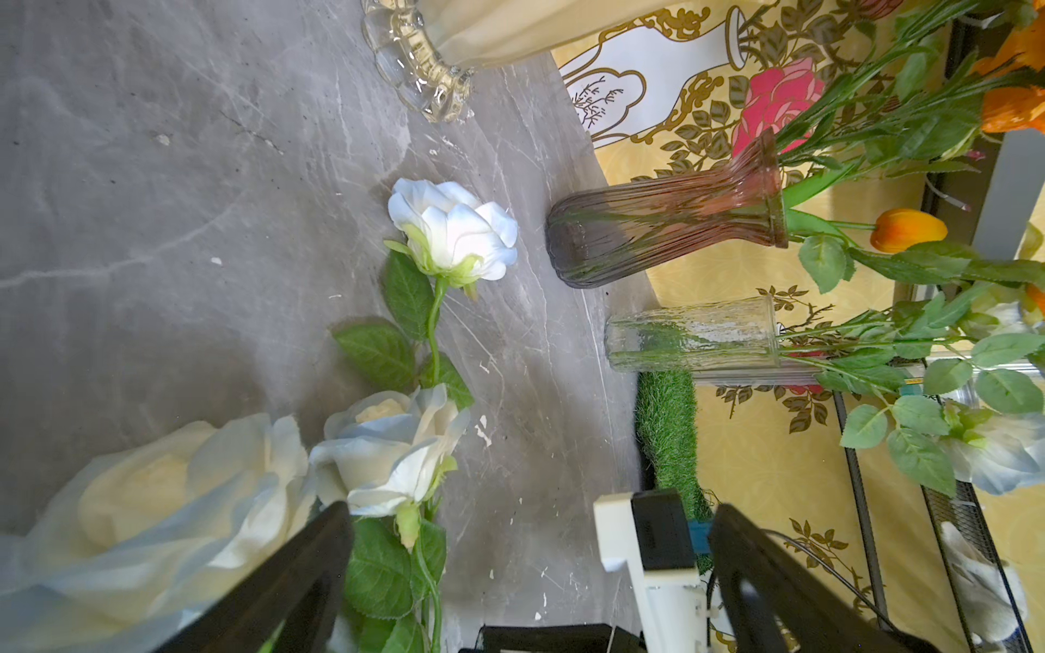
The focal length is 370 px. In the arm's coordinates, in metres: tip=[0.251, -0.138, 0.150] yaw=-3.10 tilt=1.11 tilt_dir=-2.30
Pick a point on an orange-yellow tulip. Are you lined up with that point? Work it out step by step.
Orange-yellow tulip: pixel (905, 227)
Spot straight below the gripper: (325, 478)
Offset right in the image ≈ 0.318 m
Offset up in the image ≈ 0.160 m
Image right, in the arm's axes = (cos(yaw), sin(yaw)) = (cos(-3.10), sin(-3.10)) = (-0.999, -0.042)
Image up, in the arm's axes = (-sin(yaw), cos(yaw)) = (0.042, -0.999)
Move = offset right × image right + offset up × image up = 0.318 × (-0.999, -0.042) + 0.160 × (0.042, -0.999) = (-0.311, -0.173) m
Target = tip + move = (0.251, -0.138) + (-0.311, -0.173) = (-0.060, -0.311) m
Length of the move = √((-0.311)² + (-0.173)²) = 0.356 m
Lined up (within 0.02 m)? 0.356 ≥ 0.02, so no
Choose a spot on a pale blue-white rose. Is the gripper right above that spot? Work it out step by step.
Pale blue-white rose: pixel (462, 234)
Spot straight below the gripper: (325, 478)
Offset right in the image ≈ 0.062 m
Offset up in the image ≈ 0.125 m
Image right, in the arm's axes = (cos(yaw), sin(yaw)) = (cos(-3.10), sin(-3.10)) = (-0.999, -0.042)
Image up, in the arm's axes = (-sin(yaw), cos(yaw)) = (0.042, -0.999)
Move = offset right × image right + offset up × image up = 0.062 × (-0.999, -0.042) + 0.125 × (0.042, -0.999) = (-0.057, -0.127) m
Target = tip + move = (0.251, -0.138) + (-0.057, -0.127) = (0.194, -0.265) m
Length of the move = √((-0.057)² + (-0.127)²) = 0.139 m
Lined up (within 0.02 m)? 0.139 ≥ 0.02, so no
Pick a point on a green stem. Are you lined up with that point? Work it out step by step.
Green stem: pixel (441, 279)
Spot straight below the gripper: (325, 478)
Offset right in the image ≈ 0.070 m
Offset up in the image ≈ 0.105 m
Image right, in the arm's axes = (cos(yaw), sin(yaw)) = (cos(-3.10), sin(-3.10)) = (-0.999, -0.042)
Image up, in the arm's axes = (-sin(yaw), cos(yaw)) = (0.042, -0.999)
Move = offset right × image right + offset up × image up = 0.070 × (-0.999, -0.042) + 0.105 × (0.042, -0.999) = (-0.066, -0.108) m
Target = tip + move = (0.251, -0.138) + (-0.066, -0.108) = (0.185, -0.246) m
Length of the move = √((-0.066)² + (-0.108)²) = 0.127 m
Lined up (within 0.02 m)? 0.127 ≥ 0.02, so no
